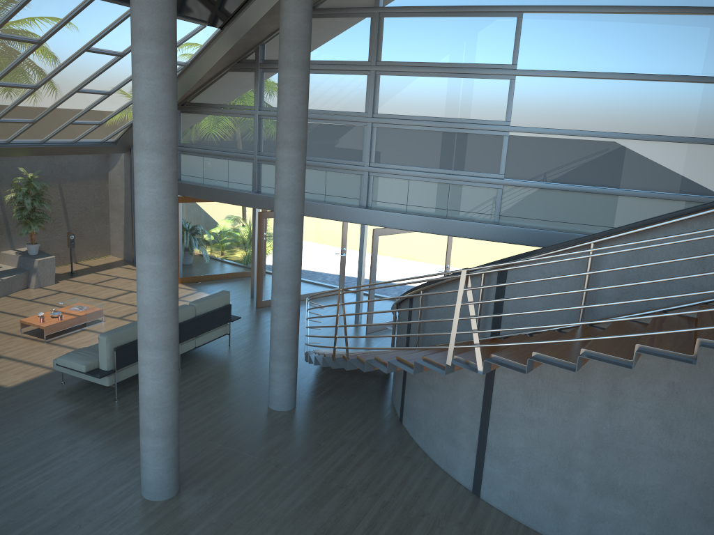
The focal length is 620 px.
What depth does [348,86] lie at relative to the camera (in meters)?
11.3

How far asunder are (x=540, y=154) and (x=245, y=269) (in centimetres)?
758

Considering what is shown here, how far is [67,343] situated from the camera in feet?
33.1

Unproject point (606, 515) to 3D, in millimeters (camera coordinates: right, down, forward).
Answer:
(2278, 2259, 5635)

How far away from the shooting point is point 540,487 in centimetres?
603

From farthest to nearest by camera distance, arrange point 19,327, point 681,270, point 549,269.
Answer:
point 19,327 > point 549,269 > point 681,270

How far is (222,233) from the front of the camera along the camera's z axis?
14271 millimetres

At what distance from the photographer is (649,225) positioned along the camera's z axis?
4.95 m

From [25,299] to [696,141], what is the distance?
12.3 meters

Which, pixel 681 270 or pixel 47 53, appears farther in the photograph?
pixel 47 53

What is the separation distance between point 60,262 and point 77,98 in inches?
200

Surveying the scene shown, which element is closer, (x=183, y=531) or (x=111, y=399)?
(x=183, y=531)

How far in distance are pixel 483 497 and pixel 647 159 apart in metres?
6.13

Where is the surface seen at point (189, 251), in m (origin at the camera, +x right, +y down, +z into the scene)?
(-3.77, -0.35, 13.92)

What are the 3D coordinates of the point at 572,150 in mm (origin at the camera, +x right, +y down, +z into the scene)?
(3490, -1895, 10032)

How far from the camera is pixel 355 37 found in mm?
11043

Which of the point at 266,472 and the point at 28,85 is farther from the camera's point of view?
the point at 28,85

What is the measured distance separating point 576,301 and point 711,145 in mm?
5664

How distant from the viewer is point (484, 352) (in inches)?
204

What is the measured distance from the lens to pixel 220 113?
1289cm

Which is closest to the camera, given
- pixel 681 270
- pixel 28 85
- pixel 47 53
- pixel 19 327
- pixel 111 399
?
pixel 681 270

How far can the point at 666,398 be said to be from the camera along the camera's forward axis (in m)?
5.20

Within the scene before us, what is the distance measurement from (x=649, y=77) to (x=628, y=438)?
6308 millimetres
